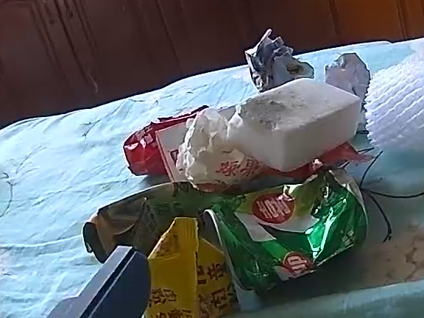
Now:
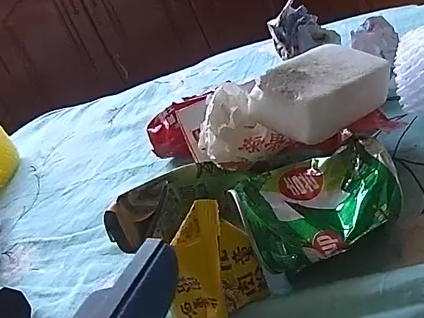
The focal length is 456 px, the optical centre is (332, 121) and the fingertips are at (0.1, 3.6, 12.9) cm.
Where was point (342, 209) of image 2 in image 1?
[312, 233]
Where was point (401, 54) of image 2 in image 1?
[372, 92]
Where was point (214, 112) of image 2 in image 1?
[195, 135]
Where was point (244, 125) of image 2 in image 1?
[222, 150]
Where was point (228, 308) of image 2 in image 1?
out of view
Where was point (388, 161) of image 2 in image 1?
[355, 191]
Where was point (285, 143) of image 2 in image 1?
[260, 169]
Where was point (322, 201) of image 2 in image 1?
[292, 224]
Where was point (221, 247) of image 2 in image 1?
[198, 263]
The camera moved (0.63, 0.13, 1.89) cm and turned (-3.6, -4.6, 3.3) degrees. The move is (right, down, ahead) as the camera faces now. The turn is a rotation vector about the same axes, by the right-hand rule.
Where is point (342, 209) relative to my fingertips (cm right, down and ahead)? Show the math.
In image 1: (312, 233)
Lens distortion: too large to triangulate
Depth: about 22.2 cm
Right of the camera = (x - centre x) * depth / focal length = (342 - 332) * 22.2 / 456 = 0.5 cm
Down from the camera = (y - centre y) * depth / focal length = (209 - 121) * 22.2 / 456 = 4.3 cm
Offset = (right, down, depth) - fingertips = (0.5, 4.3, 22.2) - (0.1, 3.6, 12.9) = (0.4, 0.7, 9.3) cm
Is that point where the fingertips would close? no
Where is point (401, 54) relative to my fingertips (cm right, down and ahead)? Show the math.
In image 1: (372, 92)
Lens distortion: small
Without the rotation = (372, 92) rotated by (3.6, 4.6, -3.3) degrees = (407, 59)
Disparity in x = 407 - 401 = 6 px, too small to triangulate
Depth: about 29.7 cm
Right of the camera = (x - centre x) * depth / focal length = (401 - 332) * 29.7 / 456 = 4.5 cm
Down from the camera = (y - centre y) * depth / focal length = (54 - 121) * 29.7 / 456 = -4.4 cm
Offset = (right, down, depth) - fingertips = (4.5, -4.4, 29.7) - (0.1, 3.6, 12.9) = (4.4, -8.0, 16.8) cm
Is that point where the fingertips would close? no
